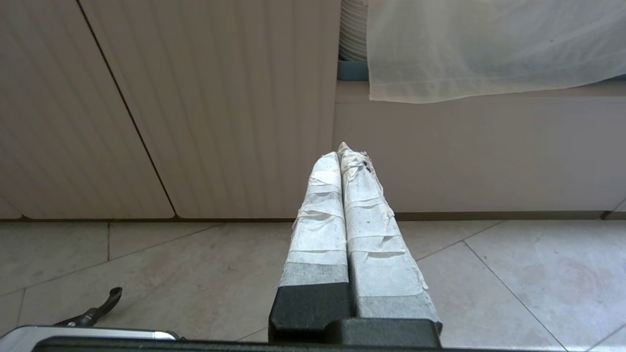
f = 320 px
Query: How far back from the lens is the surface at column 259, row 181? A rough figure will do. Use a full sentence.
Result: The surface at column 259, row 181 has a depth from the camera of 0.77 m.
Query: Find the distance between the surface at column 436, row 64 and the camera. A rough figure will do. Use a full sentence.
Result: In this image, the depth of the surface at column 436, row 64 is roughly 0.62 m.
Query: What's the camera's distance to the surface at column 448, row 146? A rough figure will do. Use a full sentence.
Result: The surface at column 448, row 146 appears at a camera distance of 0.73 m.
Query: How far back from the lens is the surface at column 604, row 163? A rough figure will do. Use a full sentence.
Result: The z-distance from the camera to the surface at column 604, row 163 is 0.78 m.
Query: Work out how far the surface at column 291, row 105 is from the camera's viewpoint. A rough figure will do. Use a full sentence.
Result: The estimated depth of the surface at column 291, row 105 from the camera is 0.63 m.
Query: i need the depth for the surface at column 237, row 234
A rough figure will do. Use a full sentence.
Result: The surface at column 237, row 234 is at a depth of 0.89 m.
